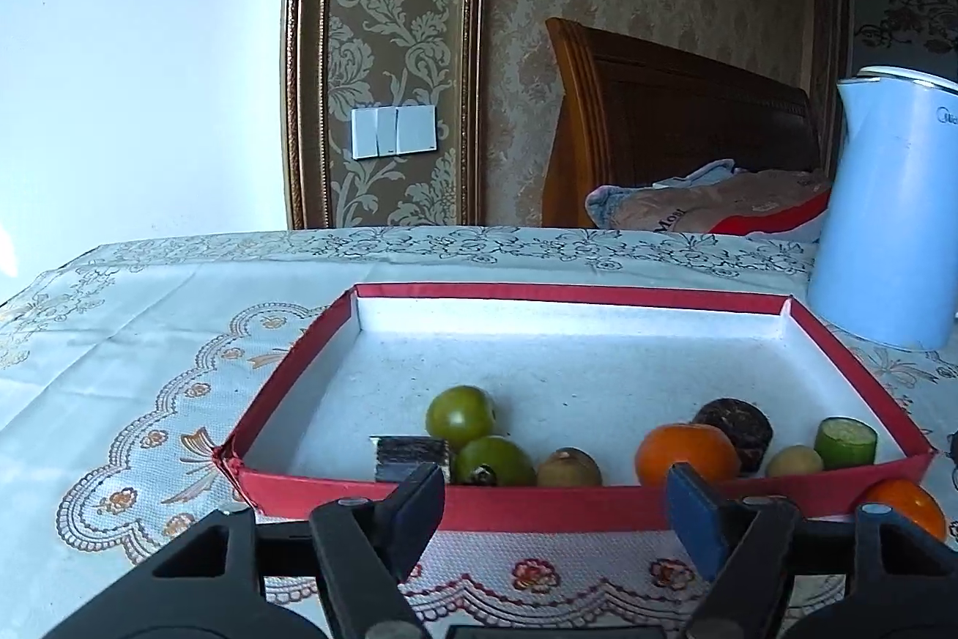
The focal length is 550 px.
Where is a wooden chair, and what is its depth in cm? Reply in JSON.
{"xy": [672, 126], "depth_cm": 143.0}
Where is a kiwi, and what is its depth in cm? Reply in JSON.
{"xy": [570, 468], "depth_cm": 21.5}
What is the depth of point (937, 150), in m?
0.34
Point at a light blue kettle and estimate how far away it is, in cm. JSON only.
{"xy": [907, 214], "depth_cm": 37.1}
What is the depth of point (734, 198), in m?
1.33
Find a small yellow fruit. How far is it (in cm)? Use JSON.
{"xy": [795, 461], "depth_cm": 22.3}
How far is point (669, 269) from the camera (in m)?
0.52
